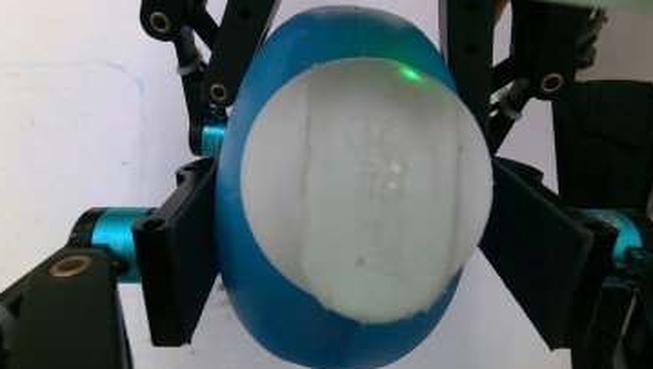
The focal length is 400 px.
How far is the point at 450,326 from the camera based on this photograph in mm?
276

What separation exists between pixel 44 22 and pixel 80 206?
0.143 metres

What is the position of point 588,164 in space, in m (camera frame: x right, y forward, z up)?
(0.264, 0.401, 0.020)

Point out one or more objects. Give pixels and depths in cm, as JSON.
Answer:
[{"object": "white cap", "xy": [370, 209], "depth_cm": 5.4}]

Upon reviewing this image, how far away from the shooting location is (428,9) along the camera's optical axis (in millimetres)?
295

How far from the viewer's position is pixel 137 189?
0.914ft

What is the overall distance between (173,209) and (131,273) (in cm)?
1.5

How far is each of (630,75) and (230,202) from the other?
1.203 m

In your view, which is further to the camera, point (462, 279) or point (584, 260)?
point (462, 279)

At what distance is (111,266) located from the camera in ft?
0.212

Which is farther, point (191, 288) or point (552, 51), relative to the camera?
point (552, 51)

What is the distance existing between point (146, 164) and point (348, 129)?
262mm

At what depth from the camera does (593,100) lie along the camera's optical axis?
1.350 ft

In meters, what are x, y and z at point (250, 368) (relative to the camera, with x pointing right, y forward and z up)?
(-0.052, 0.269, -0.125)

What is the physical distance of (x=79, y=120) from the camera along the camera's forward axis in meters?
0.282

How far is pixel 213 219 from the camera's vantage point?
88mm

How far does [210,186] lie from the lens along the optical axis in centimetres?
8.8
